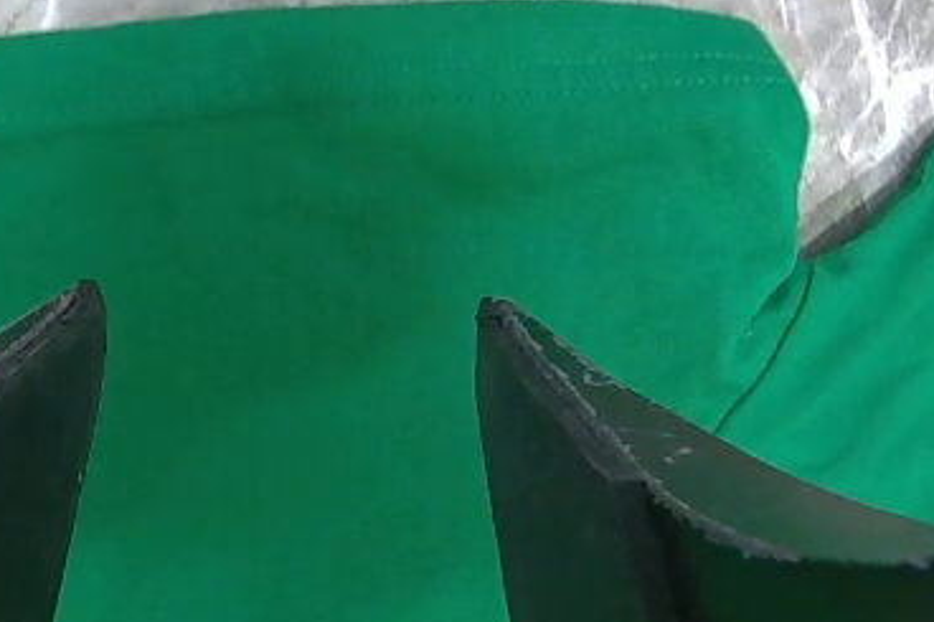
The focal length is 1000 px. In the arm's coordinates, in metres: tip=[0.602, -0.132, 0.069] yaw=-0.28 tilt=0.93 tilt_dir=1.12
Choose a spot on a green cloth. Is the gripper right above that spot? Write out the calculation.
Green cloth: pixel (293, 194)
Going straight down, the gripper lands at: (243, 295)
Offset right in the image ≈ 0.009 m
Offset up in the image ≈ 0.019 m
Image right, in the arm's axes = (cos(yaw), sin(yaw)) = (cos(-0.28), sin(-0.28)) = (0.961, -0.276)
Image up, in the arm's axes = (-sin(yaw), cos(yaw)) = (0.276, 0.961)
Move = offset right × image right + offset up × image up = 0.009 × (0.961, -0.276) + 0.019 × (0.276, 0.961) = (0.014, 0.016) m
New position = tip + move = (0.602, -0.132) + (0.014, 0.016) = (0.616, -0.116) m
Length of the move = √(0.014² + 0.016²) = 0.021 m
Lined up (within 0.02 m)? 0.021 ≥ 0.02, so no
